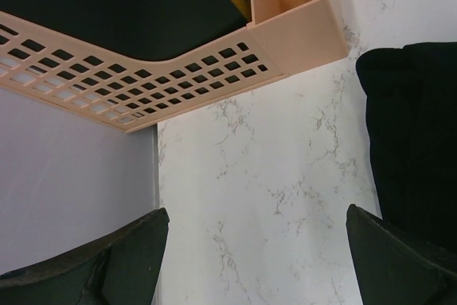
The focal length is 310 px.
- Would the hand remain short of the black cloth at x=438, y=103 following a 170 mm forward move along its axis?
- no
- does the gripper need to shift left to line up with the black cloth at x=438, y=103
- no
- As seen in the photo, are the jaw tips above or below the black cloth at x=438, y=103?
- below
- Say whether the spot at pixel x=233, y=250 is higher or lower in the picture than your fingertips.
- lower
